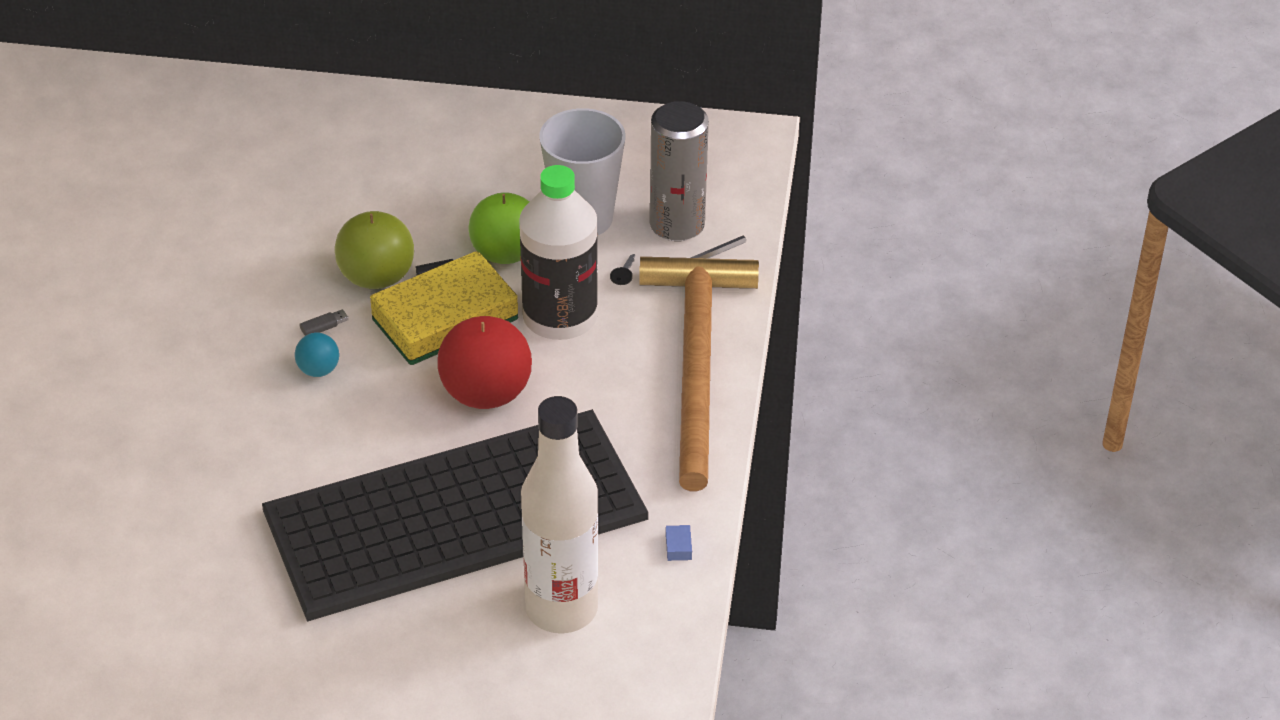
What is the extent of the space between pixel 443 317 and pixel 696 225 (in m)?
0.270

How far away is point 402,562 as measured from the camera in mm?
2074

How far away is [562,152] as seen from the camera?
2378 millimetres

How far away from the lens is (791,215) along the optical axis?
2.731 meters

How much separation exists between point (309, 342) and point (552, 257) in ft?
0.751

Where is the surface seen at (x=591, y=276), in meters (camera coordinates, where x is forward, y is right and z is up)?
(2.253, -0.044, 0.075)

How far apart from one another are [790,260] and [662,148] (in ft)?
1.654

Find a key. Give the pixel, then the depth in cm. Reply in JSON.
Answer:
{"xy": [623, 272], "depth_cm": 234.5}

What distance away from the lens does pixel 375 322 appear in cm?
229.6

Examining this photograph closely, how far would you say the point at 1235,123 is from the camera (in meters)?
3.967

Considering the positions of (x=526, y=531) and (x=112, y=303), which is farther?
(x=112, y=303)

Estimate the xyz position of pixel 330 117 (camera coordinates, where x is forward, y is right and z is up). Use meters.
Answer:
(2.508, -0.309, 0.242)

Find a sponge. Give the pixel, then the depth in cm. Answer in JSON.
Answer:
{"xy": [441, 304], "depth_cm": 227.3}

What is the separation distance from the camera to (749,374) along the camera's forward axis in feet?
7.402

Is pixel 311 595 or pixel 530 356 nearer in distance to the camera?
pixel 311 595

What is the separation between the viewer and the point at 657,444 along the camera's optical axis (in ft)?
7.198

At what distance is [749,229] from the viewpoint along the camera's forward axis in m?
2.394

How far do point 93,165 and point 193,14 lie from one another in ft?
0.884

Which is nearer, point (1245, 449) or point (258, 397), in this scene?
point (258, 397)
